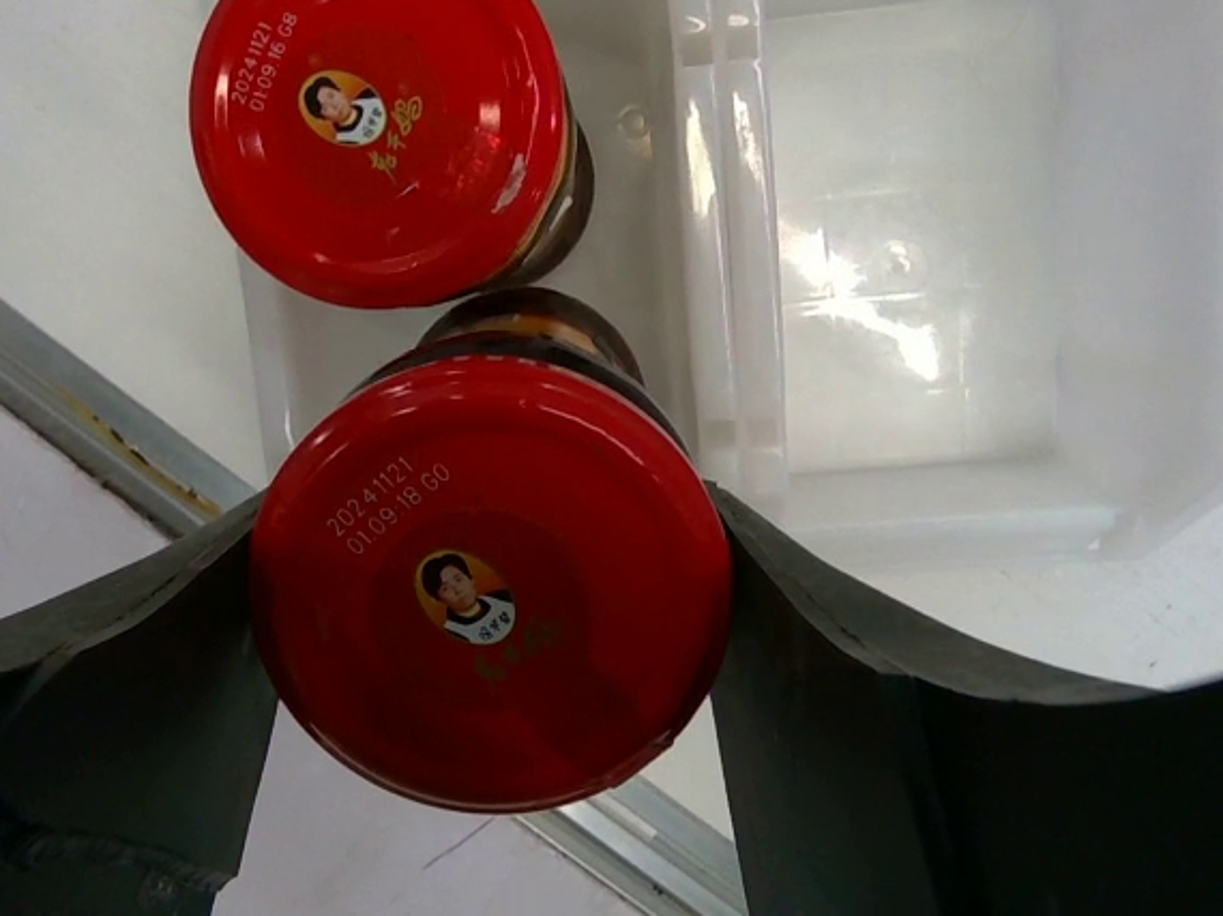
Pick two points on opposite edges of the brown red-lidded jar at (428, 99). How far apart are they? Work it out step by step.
Real size ≈ 6.4 cm
Edges: (200, 175), (555, 57)
Size in the image = √((555 − 200)² + (175 − 57)²) = 374 px
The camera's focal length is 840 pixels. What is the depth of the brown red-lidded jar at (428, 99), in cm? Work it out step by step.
Depth = focal length × real size / size in the image = 840 × 6.4 / 374 = 14.4 cm
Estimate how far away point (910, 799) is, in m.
0.064
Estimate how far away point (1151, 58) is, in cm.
20.5
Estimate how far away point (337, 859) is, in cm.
32.5
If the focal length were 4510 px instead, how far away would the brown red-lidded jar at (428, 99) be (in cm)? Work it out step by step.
Depth = focal length × real size / size in the image = 4510 × 6.4 / 374 = 77.2 cm
